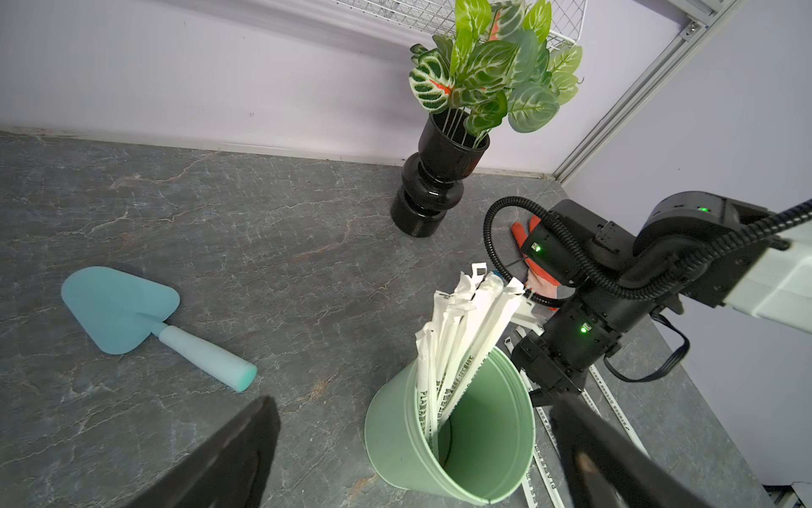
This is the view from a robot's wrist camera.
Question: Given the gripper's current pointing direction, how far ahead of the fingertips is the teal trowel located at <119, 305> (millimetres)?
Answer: 177

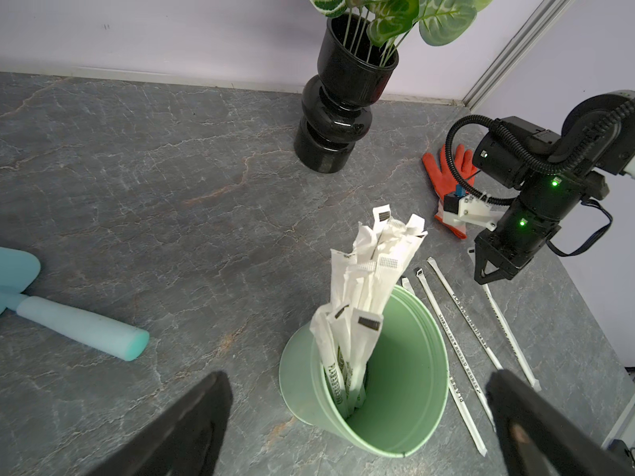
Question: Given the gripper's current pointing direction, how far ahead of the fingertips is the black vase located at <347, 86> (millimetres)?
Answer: 284

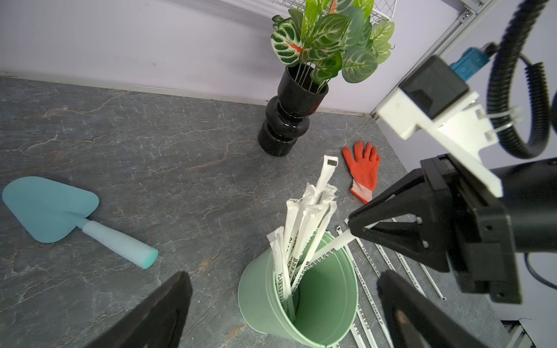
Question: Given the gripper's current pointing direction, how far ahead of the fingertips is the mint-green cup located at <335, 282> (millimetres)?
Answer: 96

